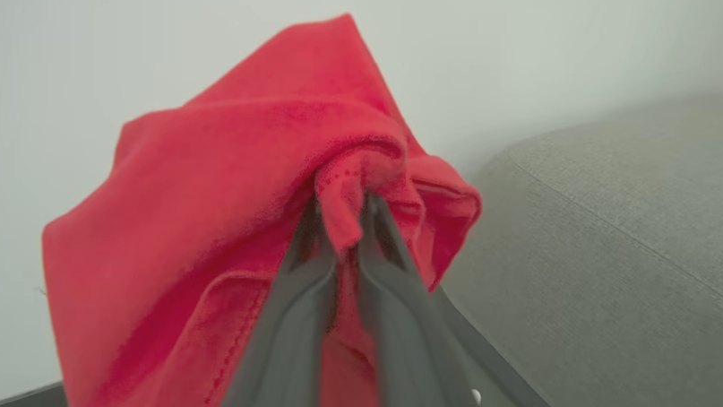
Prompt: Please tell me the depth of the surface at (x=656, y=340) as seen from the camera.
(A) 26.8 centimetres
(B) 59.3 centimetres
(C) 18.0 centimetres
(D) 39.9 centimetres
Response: D

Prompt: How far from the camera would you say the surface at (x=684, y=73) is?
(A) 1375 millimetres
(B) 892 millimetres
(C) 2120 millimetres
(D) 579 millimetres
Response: B

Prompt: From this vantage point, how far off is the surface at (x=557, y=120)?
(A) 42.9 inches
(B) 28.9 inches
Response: B

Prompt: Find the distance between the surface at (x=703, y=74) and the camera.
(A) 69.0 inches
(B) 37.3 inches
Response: B

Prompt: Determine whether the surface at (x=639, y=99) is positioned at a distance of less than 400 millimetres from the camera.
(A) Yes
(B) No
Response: B

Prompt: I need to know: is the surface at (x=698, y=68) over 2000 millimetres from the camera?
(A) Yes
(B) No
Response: B

